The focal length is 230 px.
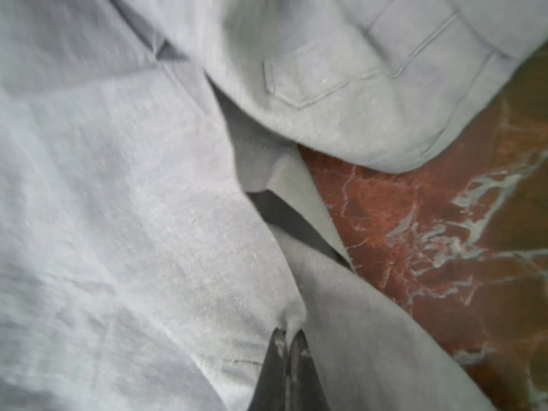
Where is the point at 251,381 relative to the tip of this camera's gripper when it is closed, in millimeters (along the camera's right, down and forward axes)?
(-13, 24, 11)

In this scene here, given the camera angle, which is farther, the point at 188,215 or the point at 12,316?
the point at 12,316

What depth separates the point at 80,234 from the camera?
0.337 feet

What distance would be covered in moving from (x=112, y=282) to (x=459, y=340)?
157 mm

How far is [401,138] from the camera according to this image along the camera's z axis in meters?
0.099

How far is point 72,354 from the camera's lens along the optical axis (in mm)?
112

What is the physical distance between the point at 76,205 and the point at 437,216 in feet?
0.506

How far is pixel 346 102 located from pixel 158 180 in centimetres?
7.9

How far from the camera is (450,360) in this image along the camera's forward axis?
9.8 centimetres

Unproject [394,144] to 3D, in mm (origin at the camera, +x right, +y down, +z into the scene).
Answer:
(53, -25, 99)

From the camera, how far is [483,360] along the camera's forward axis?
97 mm

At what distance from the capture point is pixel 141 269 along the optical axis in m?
0.097

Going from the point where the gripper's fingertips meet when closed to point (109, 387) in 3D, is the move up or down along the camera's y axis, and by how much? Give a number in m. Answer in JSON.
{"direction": "down", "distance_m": 0.027}

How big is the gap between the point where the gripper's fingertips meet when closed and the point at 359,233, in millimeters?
56

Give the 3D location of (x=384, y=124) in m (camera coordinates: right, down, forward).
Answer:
(0.047, -0.032, 0.097)

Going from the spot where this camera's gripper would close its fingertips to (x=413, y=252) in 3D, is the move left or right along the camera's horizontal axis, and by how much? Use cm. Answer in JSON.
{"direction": "right", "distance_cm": 6.2}

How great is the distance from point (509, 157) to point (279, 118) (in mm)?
106

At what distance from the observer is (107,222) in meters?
0.095

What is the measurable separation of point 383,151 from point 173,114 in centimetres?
8.6

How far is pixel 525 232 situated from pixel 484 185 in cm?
2.5

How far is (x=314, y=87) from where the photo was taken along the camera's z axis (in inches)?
3.58

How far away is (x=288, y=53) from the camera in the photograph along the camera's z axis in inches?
3.62

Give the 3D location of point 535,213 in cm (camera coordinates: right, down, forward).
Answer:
(11.5, 0.3, 9.7)

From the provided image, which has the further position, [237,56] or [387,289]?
[387,289]
